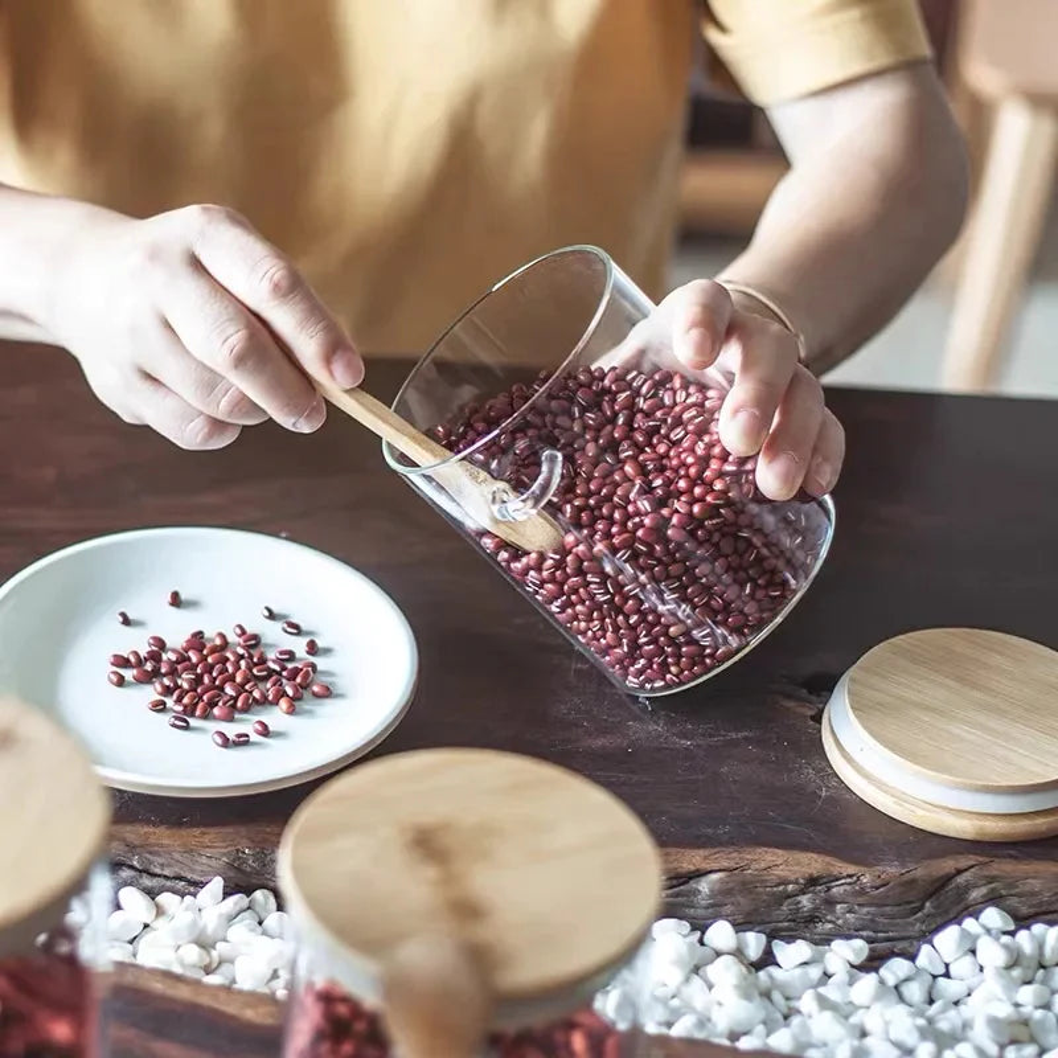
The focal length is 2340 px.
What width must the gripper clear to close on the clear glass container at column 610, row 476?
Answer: 9.6 centimeters
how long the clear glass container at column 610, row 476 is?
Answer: 14.2 centimeters
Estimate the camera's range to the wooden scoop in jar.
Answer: 73.3 centimeters
